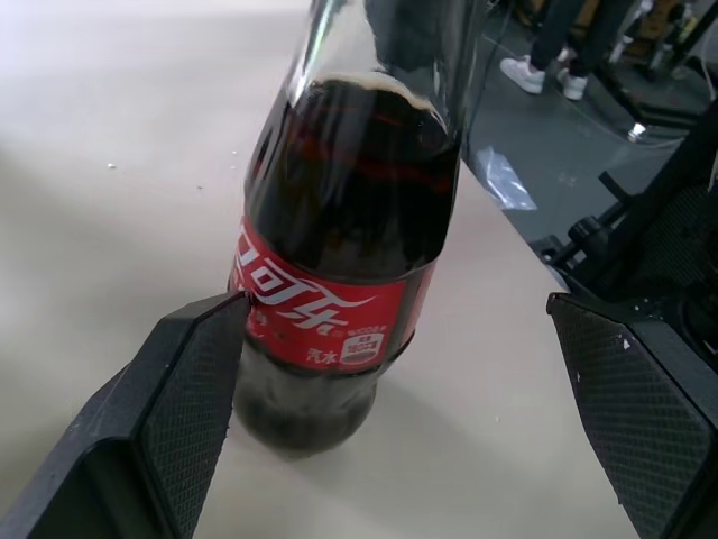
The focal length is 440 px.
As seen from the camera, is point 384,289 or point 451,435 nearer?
point 384,289

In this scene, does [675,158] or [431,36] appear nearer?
[431,36]

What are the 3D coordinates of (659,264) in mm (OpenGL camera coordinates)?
(332, 8, -484)

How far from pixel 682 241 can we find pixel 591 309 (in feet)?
1.55

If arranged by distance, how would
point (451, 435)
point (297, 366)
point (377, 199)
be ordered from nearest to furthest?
1. point (377, 199)
2. point (297, 366)
3. point (451, 435)

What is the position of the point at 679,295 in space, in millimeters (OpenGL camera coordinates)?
(329, -25, -449)

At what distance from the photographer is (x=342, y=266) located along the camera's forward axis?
91mm

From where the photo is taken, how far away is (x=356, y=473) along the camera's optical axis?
16.8 cm

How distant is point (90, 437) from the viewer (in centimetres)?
5.7

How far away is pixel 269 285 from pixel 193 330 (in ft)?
0.09

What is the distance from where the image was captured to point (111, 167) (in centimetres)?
23.8

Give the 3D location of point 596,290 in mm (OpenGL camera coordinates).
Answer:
(307, -24, -568)

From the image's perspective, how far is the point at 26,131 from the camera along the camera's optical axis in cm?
23.9

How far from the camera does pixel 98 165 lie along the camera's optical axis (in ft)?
0.78

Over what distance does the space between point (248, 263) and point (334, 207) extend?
29 millimetres

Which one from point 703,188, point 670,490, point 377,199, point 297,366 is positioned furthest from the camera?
point 703,188

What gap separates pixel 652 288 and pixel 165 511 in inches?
22.34

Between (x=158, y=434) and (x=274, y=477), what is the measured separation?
113 millimetres

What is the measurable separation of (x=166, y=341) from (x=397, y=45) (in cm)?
6.3

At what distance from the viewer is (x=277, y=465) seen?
163 mm

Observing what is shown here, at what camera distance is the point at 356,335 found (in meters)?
0.10

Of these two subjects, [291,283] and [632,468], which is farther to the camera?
[291,283]

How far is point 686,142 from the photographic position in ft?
1.44
